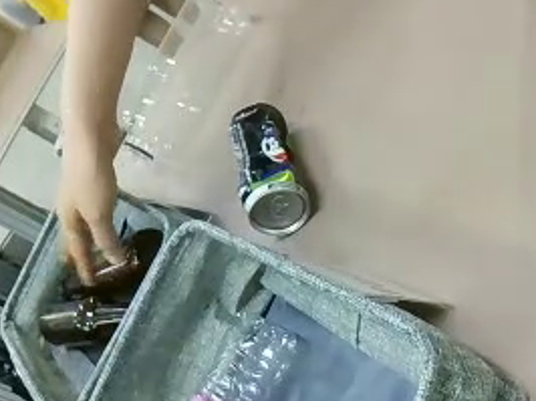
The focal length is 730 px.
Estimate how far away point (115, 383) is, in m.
0.585
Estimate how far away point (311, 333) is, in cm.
55.5
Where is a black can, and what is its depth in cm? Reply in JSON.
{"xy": [273, 166], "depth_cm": 63.7}
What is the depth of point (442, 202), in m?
0.527
